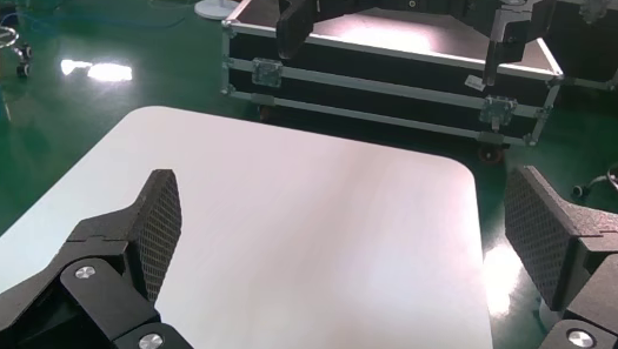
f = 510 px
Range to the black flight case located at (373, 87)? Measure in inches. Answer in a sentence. The z-distance from the camera to the black flight case located at (373, 87) is 80.4 in.
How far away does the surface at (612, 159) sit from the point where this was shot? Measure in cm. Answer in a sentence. Along the camera's viewing axis, the surface at (612, 159) is 226.2 cm out.
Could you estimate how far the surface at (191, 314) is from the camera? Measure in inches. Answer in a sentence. The distance between the lens and the surface at (191, 314) is 22.1 in.
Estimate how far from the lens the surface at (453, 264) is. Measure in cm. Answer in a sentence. The camera is separated from the surface at (453, 264) by 64.9 cm.
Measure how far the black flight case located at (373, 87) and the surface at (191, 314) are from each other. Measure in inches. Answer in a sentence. distance from the black flight case located at (373, 87) to the surface at (191, 314) is roughly 63.4 in
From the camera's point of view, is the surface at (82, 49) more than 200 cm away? Yep.
